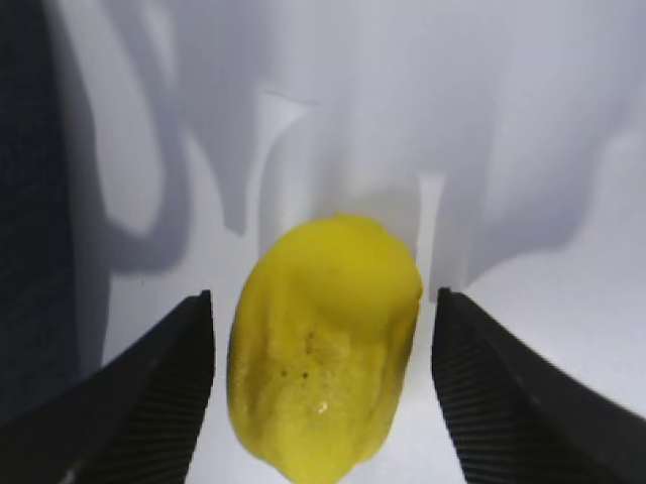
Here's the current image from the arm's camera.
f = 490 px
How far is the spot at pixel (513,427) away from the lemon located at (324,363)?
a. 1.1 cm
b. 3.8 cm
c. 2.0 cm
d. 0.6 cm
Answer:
b
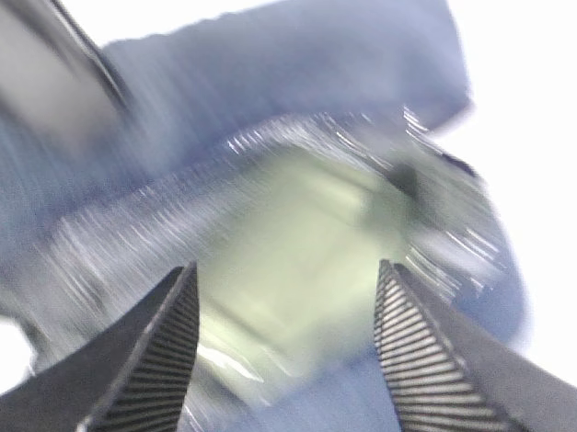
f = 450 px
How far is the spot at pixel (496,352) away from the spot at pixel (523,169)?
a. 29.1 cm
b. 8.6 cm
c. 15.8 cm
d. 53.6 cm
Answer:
a
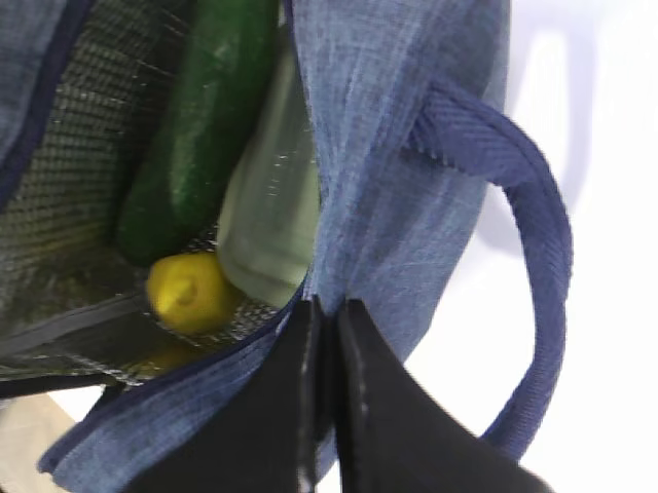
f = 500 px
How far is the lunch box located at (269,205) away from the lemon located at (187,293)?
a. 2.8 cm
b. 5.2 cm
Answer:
b
